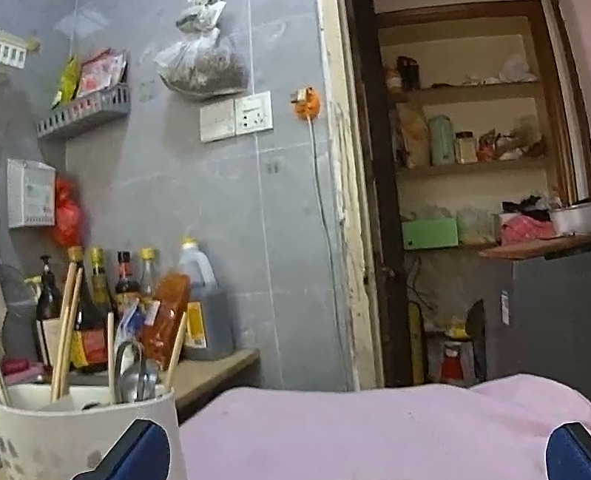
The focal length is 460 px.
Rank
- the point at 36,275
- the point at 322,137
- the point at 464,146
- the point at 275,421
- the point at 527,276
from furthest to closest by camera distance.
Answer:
the point at 464,146 → the point at 527,276 → the point at 36,275 → the point at 322,137 → the point at 275,421

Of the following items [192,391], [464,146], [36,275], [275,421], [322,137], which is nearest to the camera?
[275,421]

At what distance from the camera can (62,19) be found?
1.120m

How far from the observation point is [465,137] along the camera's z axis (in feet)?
6.825

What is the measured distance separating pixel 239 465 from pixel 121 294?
0.692m

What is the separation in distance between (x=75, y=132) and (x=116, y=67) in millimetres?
204

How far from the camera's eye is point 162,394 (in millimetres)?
307

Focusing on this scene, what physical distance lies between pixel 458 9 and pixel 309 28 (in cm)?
147.5

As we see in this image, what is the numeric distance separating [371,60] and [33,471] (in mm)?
1780

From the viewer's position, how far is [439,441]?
0.403m

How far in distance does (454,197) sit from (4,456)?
83.40 inches

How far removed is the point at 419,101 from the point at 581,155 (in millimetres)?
835

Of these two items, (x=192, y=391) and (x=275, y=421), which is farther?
(x=192, y=391)

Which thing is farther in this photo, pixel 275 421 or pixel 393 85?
pixel 393 85

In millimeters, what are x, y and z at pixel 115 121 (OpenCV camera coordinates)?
(-472, -313, 1094)

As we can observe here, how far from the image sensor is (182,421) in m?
0.677

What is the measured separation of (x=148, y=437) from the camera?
0.325ft

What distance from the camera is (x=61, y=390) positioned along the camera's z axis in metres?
0.334

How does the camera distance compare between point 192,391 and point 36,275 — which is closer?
point 192,391

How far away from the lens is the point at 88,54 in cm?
113.5

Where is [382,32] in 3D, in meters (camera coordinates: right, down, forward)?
(0.420, -1.088, 2.166)

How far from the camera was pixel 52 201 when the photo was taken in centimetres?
101.4

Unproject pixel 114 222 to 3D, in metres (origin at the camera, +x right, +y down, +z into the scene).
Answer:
(-0.461, -0.051, 1.093)
